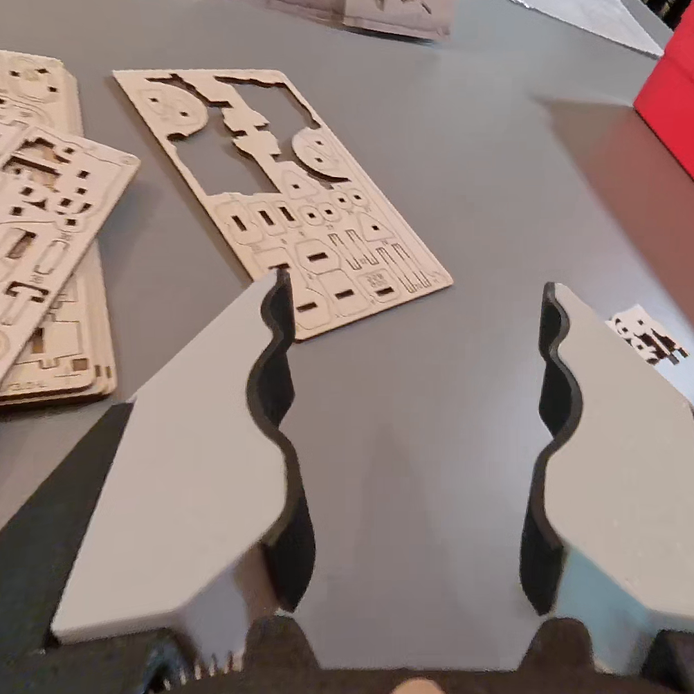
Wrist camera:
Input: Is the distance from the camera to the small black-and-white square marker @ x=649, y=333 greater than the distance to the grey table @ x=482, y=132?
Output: No
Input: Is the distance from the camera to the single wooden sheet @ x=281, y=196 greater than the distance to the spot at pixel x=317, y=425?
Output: Yes
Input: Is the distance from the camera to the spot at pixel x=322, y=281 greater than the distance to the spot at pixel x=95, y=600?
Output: Yes
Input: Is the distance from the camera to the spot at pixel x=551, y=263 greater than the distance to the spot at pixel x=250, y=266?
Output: Yes
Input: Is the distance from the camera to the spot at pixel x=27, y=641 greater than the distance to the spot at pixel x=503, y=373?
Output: No
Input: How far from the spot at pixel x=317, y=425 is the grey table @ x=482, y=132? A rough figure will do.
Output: 26 cm
